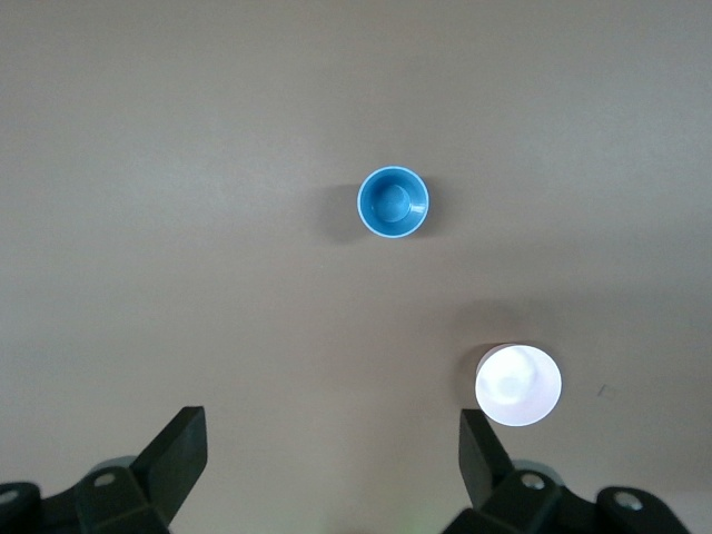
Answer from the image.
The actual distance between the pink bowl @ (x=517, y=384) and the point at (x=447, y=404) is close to 10.7 centimetres.
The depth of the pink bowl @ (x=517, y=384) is 62.9 centimetres.
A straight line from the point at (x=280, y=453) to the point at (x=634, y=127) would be 69.5 centimetres long.
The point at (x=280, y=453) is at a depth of 67.0 centimetres.
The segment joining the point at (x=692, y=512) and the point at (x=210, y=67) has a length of 97.1 centimetres.
